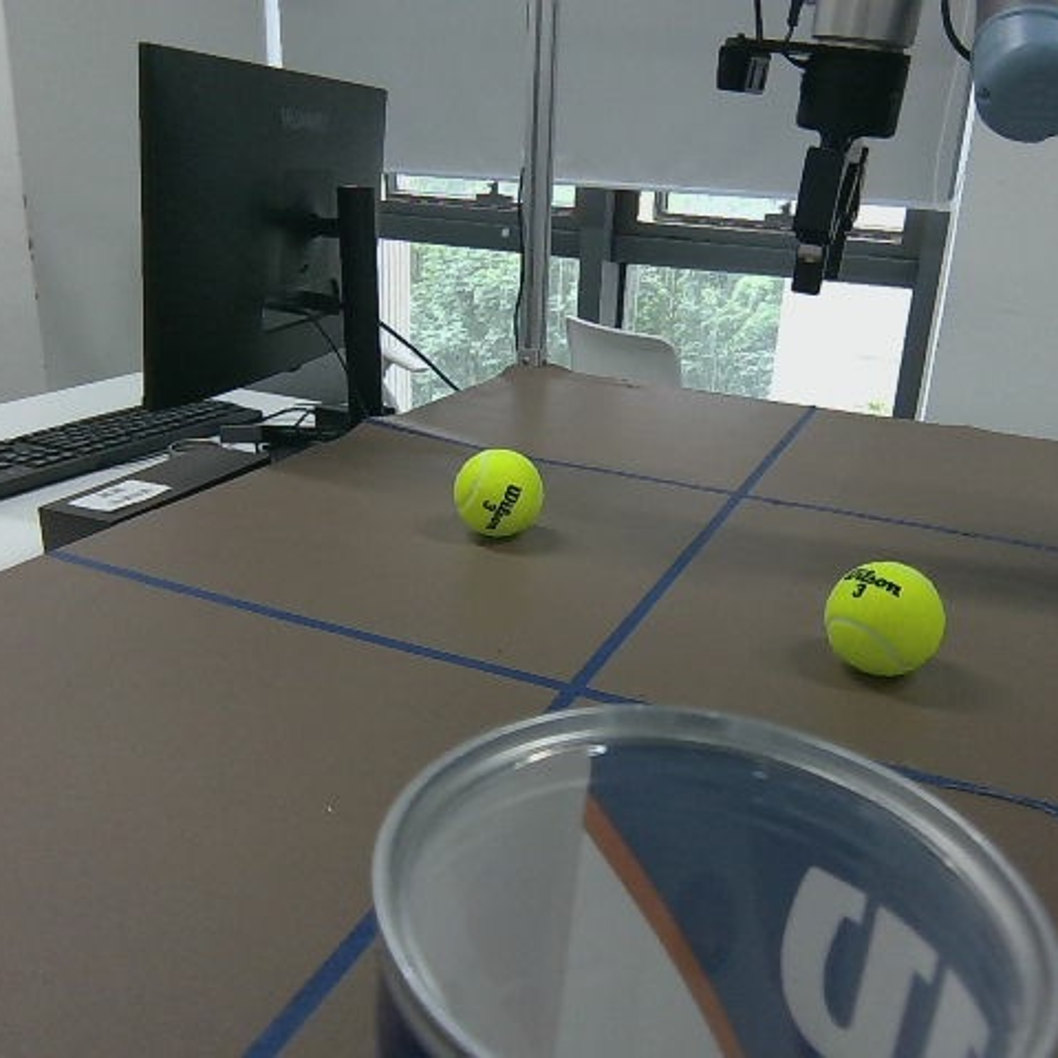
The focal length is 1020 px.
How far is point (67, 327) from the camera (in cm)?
213.0
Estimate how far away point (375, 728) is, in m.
0.53
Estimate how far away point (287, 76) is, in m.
1.05
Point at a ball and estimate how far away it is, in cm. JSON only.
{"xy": [882, 607], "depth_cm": 58.7}
